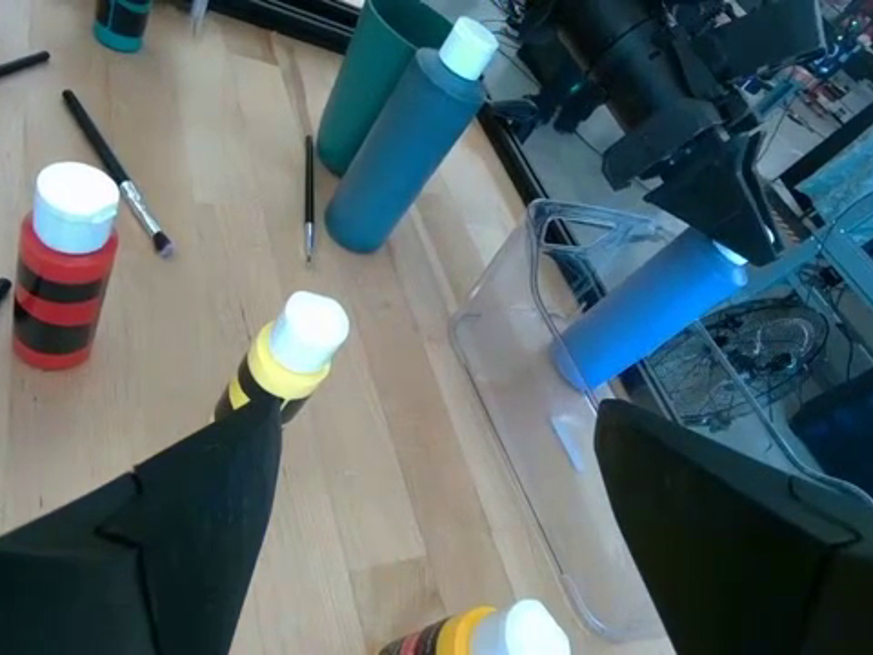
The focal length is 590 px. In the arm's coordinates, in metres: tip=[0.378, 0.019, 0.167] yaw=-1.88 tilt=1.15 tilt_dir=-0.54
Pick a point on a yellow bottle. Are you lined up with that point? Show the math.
Yellow bottle: at (288, 355)
Going straight down, the gripper lands at: (206, 650)
Error right in the picture ≈ -0.006 m (measured parallel to the ground, though from here the point appears right of the landing spot)
Error up in the picture ≈ 0.086 m
Picture right, in the arm's axes = (cos(yaw), sin(yaw)) = (cos(-1.88), sin(-1.88)) = (-0.304, -0.953)
Picture up, in the arm's axes = (-sin(yaw), cos(yaw)) = (0.953, -0.304)
Move = error right × picture right + error up × picture up = -0.006 × (-0.304, -0.953) + 0.086 × (0.953, -0.304) = (0.084, -0.020) m
New position = tip + move = (0.378, 0.019) + (0.084, -0.020) = (0.462, -0.001) m
Length of the move = √(0.084² + (-0.020)²) = 0.086 m
Lined up (within 0.02 m)? 0.086 ≥ 0.02, so no
